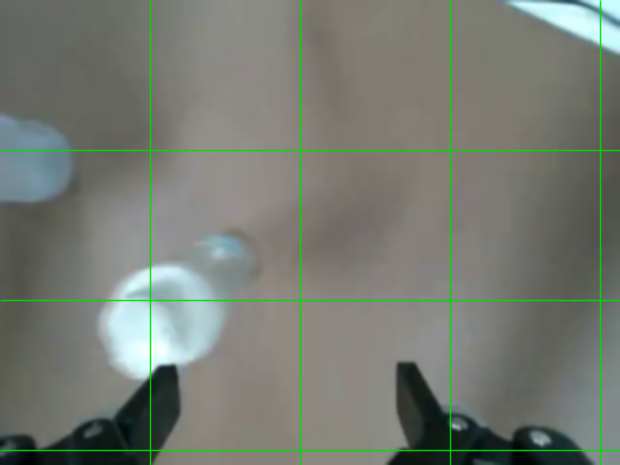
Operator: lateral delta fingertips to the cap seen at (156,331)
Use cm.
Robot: left: 9.2
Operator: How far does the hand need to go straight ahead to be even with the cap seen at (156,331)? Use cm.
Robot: 8.4
